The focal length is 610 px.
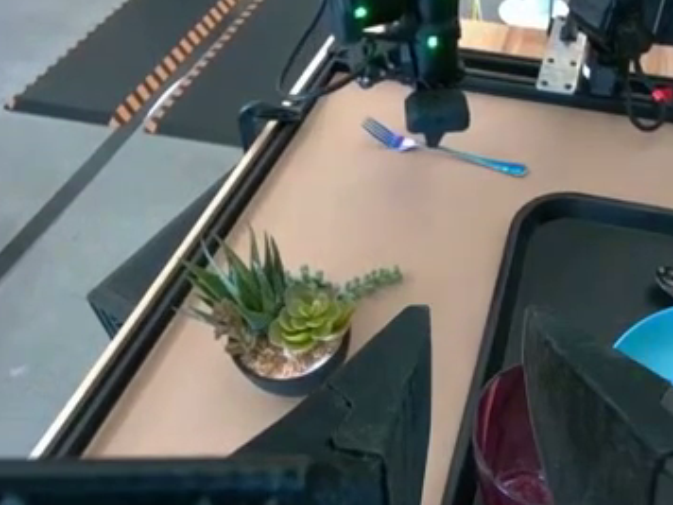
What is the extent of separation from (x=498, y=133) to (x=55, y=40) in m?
2.813

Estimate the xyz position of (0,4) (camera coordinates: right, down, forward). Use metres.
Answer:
(-1.681, -1.258, 3.289)

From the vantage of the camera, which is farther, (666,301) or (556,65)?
(556,65)

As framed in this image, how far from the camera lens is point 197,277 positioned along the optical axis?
0.539m

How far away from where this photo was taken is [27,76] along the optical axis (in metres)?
2.825

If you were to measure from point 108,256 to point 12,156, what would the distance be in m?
0.740

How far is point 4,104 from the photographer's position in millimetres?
2699

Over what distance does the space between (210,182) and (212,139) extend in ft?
0.767

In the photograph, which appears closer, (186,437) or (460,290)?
(186,437)

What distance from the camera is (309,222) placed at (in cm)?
71.5

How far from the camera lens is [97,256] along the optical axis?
2078 millimetres

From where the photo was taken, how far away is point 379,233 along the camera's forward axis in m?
0.692

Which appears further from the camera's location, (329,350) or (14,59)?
(14,59)

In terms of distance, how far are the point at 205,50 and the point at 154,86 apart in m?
0.314

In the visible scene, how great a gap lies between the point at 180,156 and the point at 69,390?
965 millimetres

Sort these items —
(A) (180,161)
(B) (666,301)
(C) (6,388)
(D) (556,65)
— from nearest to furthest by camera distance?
(B) (666,301)
(D) (556,65)
(C) (6,388)
(A) (180,161)

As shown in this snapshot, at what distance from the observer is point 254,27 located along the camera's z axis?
293.6 centimetres

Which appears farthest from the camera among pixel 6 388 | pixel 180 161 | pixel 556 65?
pixel 180 161

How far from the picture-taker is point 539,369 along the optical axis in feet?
0.298

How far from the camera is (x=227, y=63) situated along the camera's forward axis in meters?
2.755

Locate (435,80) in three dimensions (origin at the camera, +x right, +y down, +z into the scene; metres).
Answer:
(0.101, -0.175, 0.610)

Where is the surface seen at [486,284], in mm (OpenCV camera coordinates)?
(158, 34, 630)

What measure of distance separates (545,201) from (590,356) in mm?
640
